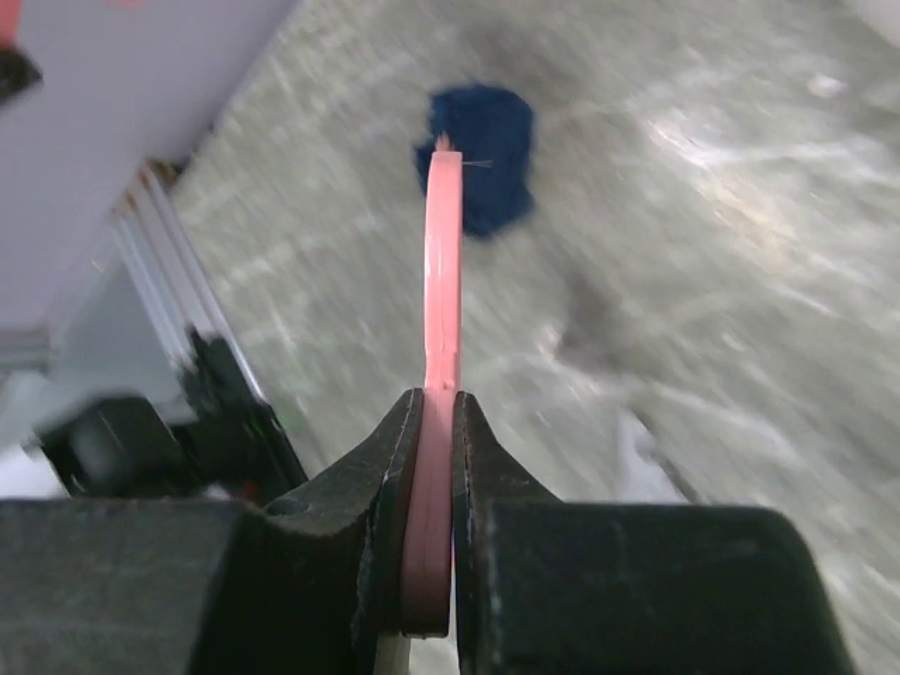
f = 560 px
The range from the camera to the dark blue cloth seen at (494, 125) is 0.354 meters.
